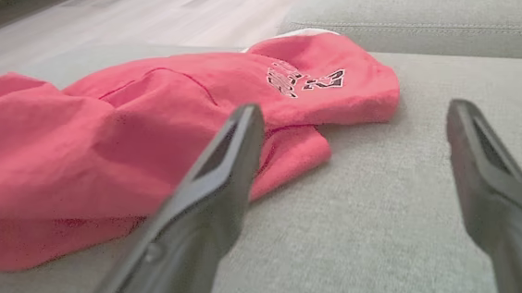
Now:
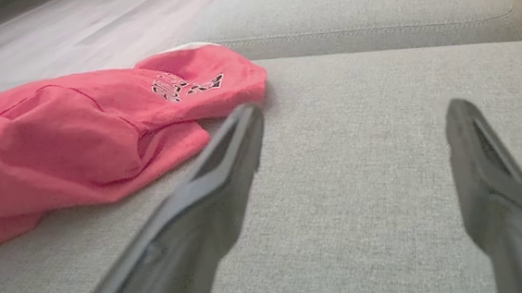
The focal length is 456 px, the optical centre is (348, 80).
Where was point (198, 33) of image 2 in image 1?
[306, 13]
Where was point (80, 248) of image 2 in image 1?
hidden
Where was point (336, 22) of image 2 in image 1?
[461, 16]
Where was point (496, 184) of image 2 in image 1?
on the gripper
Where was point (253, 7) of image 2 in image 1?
out of view
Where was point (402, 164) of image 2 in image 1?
out of view
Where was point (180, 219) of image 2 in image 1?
on the gripper
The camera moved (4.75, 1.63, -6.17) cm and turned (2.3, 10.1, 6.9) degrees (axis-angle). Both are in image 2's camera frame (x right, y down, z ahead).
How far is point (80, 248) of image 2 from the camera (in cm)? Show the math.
In image 1: hidden, so can't triangulate
Depth ≈ 25.9 cm
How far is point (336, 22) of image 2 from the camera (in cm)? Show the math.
In image 1: (461, 16)
Lens distortion: small
Corrected for the turn = (461, 16) rotated by (-2.3, -10.1, -6.9) degrees = (371, 28)
Disparity in x = 371 - 336 = 35 px
Pixels from centre = 371 - 348 = 23 px
Depth = (focal length × move right - pixels from centre × move ahead) / disparity = (456 × 4.75 - 23 × (-6.17)) / 35 = (2166 - (-141.91)) / 35 = 2307.91 / 35 = 65.9 cm
